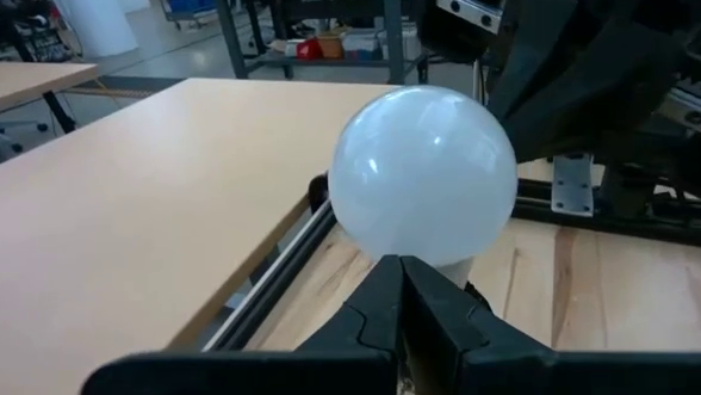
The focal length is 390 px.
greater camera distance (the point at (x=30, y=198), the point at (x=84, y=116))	The point at (x=84, y=116).
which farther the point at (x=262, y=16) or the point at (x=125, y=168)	The point at (x=262, y=16).
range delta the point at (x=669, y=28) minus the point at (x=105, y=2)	-14 feet.
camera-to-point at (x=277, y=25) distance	10 feet.
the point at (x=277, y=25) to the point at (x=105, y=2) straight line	9 feet.
